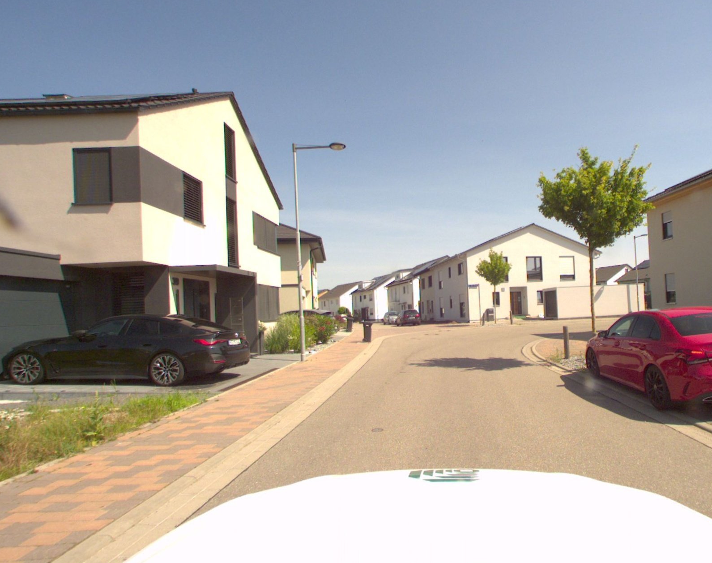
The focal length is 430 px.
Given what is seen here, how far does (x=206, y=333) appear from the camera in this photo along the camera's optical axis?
31.4 ft

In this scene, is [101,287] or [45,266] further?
[101,287]

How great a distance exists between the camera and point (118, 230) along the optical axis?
11.9 meters

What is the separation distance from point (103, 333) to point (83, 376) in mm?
972

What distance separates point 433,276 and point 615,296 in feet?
67.4

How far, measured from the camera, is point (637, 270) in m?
31.1

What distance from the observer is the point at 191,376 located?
929 cm

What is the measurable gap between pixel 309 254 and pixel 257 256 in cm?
1089

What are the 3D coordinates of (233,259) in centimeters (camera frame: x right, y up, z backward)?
(-424, 76, -1704)

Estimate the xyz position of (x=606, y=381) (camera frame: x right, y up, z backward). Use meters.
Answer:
(4.89, -1.92, -7.63)

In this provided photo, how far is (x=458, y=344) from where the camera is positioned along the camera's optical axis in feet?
57.4

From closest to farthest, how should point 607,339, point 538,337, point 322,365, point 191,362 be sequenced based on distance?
point 607,339 < point 191,362 < point 322,365 < point 538,337

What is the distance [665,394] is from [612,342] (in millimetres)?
1933

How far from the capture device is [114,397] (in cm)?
771

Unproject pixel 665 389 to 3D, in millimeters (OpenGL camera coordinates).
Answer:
(4254, -1460, -5225)

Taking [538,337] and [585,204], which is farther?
[538,337]

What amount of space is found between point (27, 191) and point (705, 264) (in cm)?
2159

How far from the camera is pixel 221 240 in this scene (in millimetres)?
15813

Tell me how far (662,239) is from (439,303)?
29406 millimetres

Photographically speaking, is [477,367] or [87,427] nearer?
[87,427]

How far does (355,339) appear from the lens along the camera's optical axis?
2182cm

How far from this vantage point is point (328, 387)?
8.82m

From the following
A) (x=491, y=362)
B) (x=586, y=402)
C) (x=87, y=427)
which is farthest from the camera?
(x=491, y=362)
